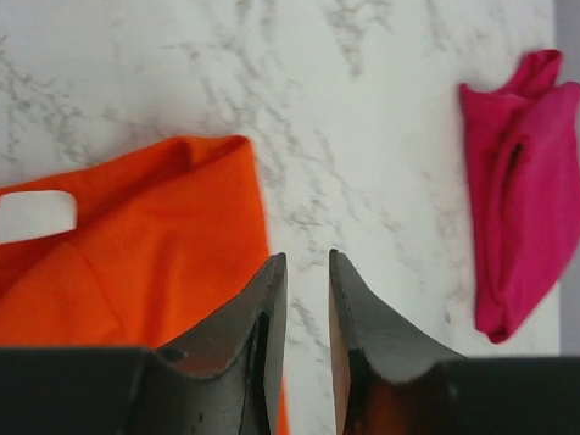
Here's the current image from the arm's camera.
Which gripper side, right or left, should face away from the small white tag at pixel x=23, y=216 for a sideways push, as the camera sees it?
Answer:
Right
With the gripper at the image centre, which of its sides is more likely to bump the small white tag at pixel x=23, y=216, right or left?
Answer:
Left
